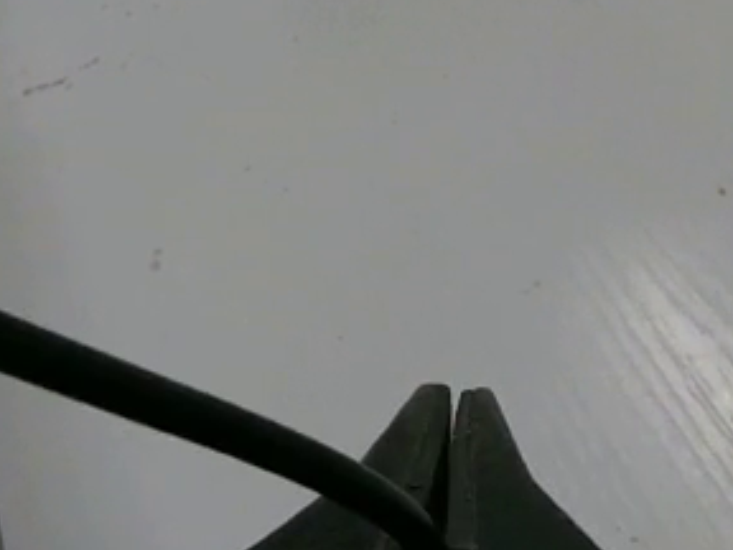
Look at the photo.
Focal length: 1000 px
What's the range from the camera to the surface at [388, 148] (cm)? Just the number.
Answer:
32.2
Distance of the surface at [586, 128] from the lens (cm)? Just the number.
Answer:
28.6
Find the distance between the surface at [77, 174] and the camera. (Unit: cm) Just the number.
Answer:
39.9
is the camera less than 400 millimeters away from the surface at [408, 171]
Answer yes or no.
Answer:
yes
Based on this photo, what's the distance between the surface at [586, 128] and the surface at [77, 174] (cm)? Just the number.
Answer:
20.7
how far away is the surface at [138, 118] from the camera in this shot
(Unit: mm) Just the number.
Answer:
395
